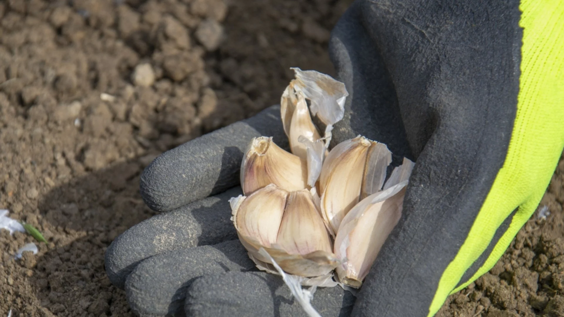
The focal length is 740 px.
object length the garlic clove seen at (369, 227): 0.036 m
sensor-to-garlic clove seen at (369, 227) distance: 0.192 m
